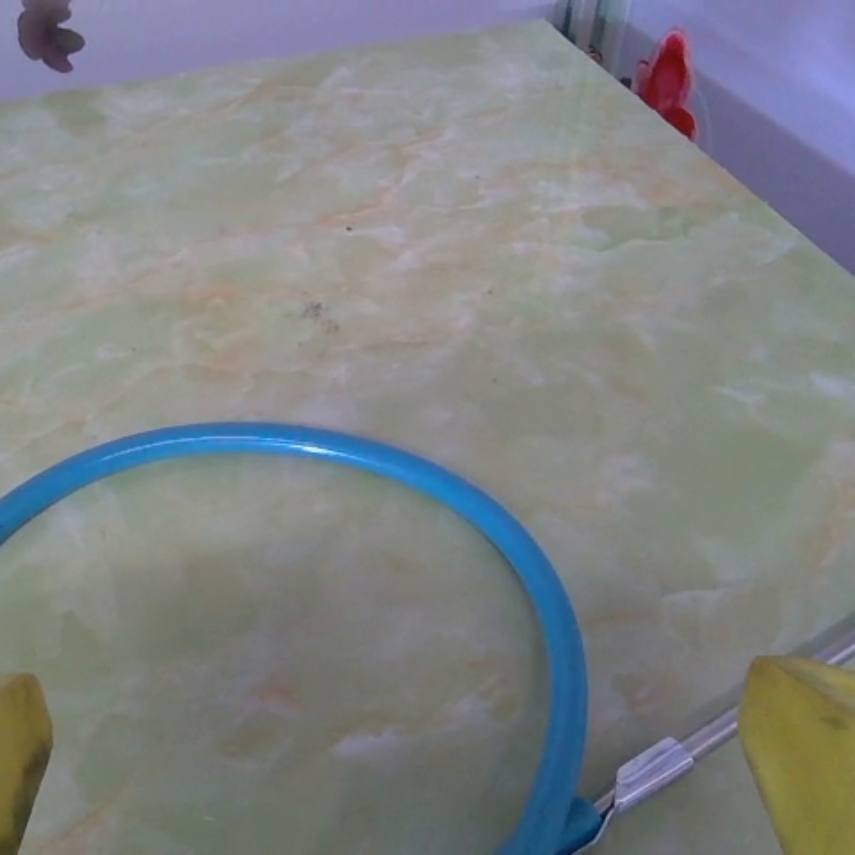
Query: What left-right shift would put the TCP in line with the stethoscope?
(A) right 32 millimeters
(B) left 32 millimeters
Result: A
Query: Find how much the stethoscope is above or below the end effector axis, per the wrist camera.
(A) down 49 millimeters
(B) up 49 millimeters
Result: A
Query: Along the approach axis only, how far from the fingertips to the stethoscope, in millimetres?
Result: 17 millimeters
